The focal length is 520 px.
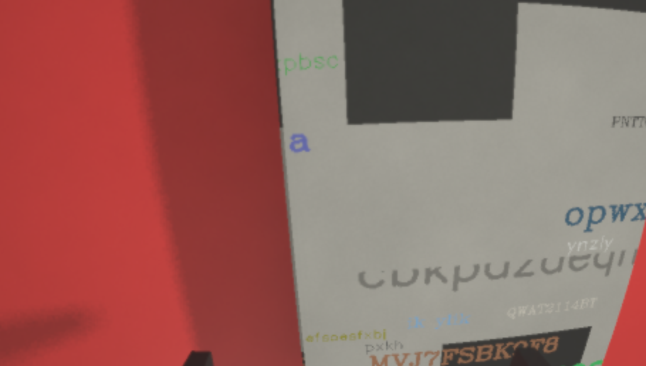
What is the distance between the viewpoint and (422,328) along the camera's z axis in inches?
6.48

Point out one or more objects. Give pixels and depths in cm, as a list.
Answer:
- book (464, 124): 13.6 cm

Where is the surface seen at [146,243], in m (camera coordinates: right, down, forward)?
(-0.063, 0.021, 0.177)

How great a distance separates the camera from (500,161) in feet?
0.461

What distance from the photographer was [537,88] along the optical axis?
0.433 ft

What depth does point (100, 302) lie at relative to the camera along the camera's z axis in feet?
0.617

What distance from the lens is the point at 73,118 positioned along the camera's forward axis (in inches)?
6.20

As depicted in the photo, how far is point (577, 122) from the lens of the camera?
0.136m

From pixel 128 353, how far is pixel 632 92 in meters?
0.211

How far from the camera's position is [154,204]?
0.561 feet

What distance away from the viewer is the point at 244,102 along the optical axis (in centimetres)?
15.7

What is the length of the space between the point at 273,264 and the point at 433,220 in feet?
0.206

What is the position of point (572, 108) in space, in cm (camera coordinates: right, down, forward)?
(7.1, -2.2, 13.4)
